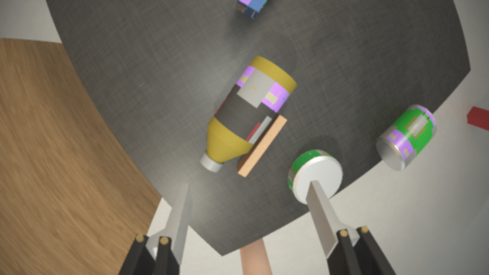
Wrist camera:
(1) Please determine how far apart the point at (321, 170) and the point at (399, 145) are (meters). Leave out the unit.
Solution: 0.138
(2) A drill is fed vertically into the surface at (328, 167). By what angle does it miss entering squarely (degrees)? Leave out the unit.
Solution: 0
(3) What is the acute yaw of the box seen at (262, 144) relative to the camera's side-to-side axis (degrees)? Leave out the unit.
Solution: 55
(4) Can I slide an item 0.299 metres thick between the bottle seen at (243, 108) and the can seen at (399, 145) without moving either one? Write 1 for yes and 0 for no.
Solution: 0
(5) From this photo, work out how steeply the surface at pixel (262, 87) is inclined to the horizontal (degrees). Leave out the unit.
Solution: 14
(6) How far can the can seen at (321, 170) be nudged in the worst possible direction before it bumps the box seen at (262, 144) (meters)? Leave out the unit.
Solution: 0.058
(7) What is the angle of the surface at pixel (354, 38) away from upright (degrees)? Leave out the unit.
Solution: 90
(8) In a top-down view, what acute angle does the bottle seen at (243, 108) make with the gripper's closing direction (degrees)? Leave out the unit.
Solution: 55
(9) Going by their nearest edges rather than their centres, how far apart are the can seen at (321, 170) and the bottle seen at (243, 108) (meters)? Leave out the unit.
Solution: 0.080
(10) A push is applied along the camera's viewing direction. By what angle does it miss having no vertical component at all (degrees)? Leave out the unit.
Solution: 72
